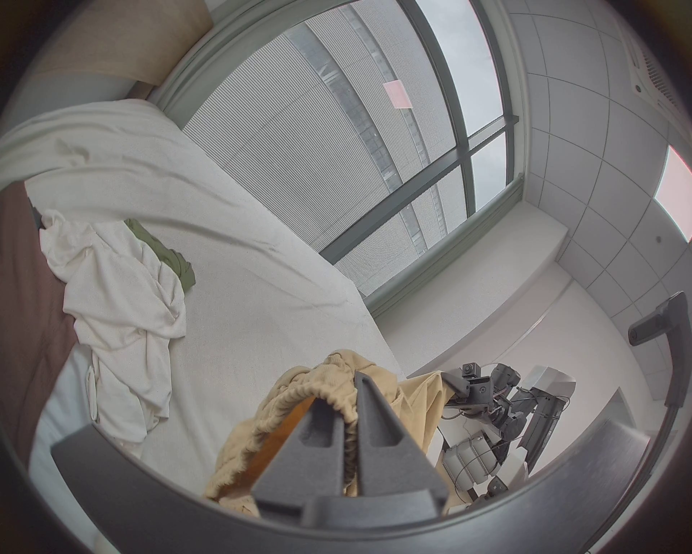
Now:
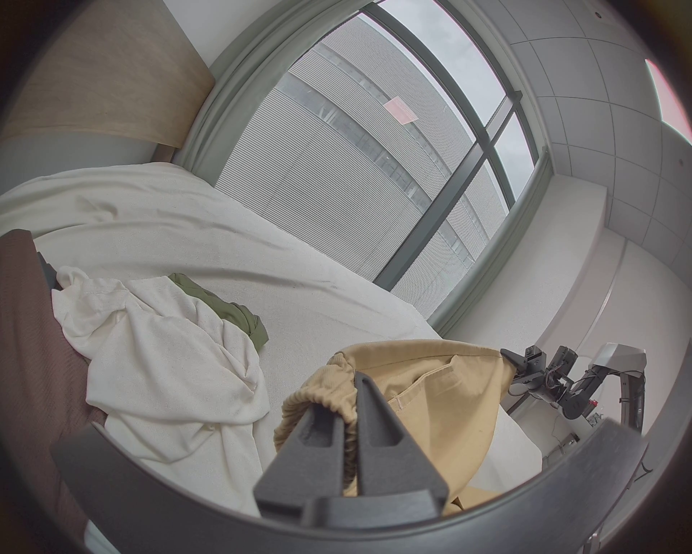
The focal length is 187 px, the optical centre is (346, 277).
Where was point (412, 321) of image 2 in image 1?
[345, 295]
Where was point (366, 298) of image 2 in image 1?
[303, 266]
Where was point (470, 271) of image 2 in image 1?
[414, 262]
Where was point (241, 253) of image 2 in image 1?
[189, 205]
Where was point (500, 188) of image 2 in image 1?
[464, 195]
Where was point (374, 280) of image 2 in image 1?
[321, 251]
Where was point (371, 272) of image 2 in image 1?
[320, 242]
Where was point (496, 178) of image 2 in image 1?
[463, 185]
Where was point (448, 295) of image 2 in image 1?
[389, 280]
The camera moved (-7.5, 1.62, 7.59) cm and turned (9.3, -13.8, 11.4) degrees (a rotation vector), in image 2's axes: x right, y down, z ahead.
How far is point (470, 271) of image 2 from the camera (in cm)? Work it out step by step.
In image 1: (414, 262)
Lens distortion: too large to triangulate
Estimated depth ~ 163.9 cm
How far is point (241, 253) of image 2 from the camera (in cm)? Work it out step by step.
In image 1: (189, 205)
Lens distortion: too large to triangulate
Estimated depth ~ 44.1 cm
